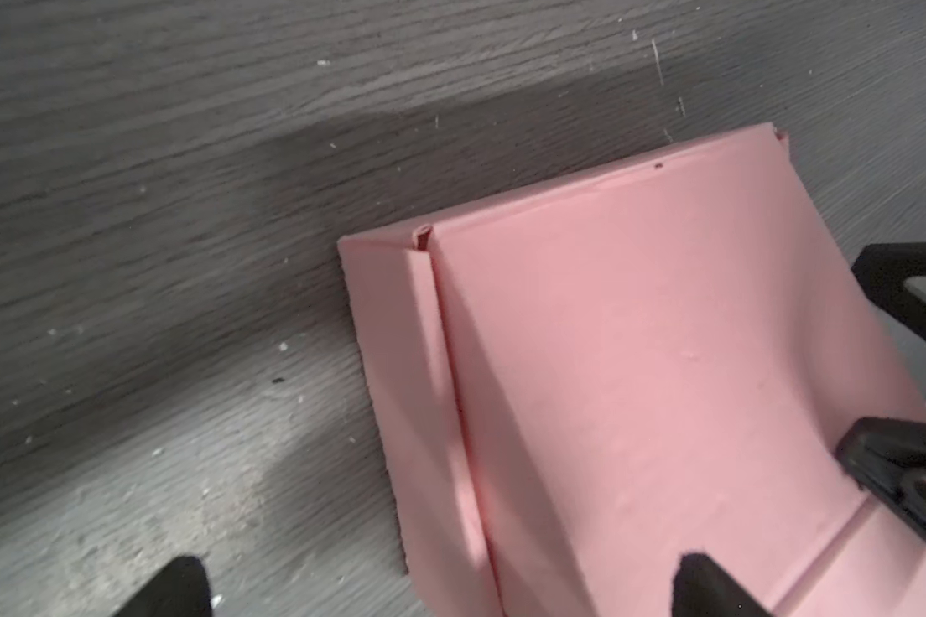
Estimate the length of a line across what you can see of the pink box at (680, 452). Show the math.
Physical span ≈ 15.9 cm
Edge pixels: (400, 523), (918, 392)
Span in pixels = √((918 - 400)² + (523 - 392)²) = 534 px
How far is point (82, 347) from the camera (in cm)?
12.0
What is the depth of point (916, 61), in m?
0.360
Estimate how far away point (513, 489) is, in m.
0.113
